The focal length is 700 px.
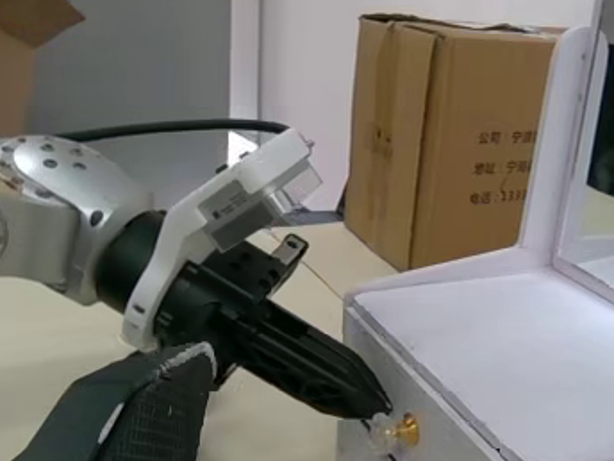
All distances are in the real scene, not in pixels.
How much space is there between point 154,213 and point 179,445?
25.1 centimetres

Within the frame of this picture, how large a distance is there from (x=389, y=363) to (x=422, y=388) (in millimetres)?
26

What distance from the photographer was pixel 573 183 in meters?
0.365

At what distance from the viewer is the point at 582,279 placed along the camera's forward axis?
1.163ft

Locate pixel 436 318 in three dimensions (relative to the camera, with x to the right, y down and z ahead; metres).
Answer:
(0.061, 0.042, 0.326)

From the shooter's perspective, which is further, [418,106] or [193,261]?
[418,106]

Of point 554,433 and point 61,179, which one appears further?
point 61,179

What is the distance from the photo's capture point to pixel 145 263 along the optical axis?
31.0cm

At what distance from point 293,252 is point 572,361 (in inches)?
5.40

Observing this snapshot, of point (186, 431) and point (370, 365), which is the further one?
point (370, 365)

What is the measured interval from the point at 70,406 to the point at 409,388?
0.233 meters

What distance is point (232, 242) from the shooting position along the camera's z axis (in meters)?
0.295

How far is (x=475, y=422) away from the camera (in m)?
0.253

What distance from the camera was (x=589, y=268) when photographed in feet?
1.178

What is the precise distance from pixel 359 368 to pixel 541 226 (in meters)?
0.144

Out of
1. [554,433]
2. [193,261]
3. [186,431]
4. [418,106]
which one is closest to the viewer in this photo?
[186,431]

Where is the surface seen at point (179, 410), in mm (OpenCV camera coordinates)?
(-16, 22, 87)

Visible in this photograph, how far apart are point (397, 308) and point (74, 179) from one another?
0.156 m

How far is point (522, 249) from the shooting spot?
38.3 cm

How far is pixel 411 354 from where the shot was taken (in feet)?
0.966

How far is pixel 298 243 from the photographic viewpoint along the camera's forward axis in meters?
0.346

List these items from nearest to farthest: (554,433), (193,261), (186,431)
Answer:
(186,431)
(554,433)
(193,261)

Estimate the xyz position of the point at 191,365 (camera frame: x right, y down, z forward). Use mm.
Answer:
(-15, 18, 94)
